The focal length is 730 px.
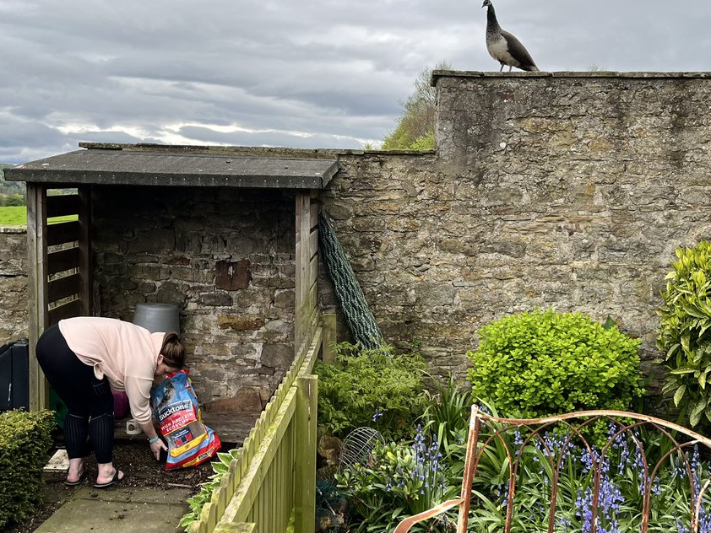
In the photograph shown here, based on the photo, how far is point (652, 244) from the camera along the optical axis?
21.0ft

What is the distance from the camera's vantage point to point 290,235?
21.6ft

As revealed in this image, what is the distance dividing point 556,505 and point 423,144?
28.3 feet

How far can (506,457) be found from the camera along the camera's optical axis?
4.68 m

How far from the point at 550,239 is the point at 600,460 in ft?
10.3

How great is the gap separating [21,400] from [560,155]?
4.98 meters

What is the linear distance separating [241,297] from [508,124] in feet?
9.31

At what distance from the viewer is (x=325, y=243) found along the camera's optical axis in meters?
6.34

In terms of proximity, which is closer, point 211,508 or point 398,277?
point 211,508

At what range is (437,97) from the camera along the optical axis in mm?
6341

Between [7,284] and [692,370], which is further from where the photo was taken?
[7,284]

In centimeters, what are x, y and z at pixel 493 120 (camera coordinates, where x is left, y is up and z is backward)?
(-120, 127, -631)

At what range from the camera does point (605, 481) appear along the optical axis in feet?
13.7

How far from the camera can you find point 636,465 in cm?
492

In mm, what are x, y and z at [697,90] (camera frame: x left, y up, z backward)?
(-2914, 1500, -6177)

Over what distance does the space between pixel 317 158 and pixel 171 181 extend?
62.2 inches

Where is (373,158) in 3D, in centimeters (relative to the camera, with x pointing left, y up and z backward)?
(-16, 96, -646)

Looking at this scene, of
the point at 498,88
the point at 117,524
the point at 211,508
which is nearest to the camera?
the point at 211,508

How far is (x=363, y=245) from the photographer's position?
21.6ft

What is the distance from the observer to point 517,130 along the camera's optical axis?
6.32 meters

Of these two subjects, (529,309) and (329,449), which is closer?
(329,449)

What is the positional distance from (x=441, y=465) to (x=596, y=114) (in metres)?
3.41

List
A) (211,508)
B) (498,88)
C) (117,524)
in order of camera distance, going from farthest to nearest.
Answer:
1. (498,88)
2. (117,524)
3. (211,508)
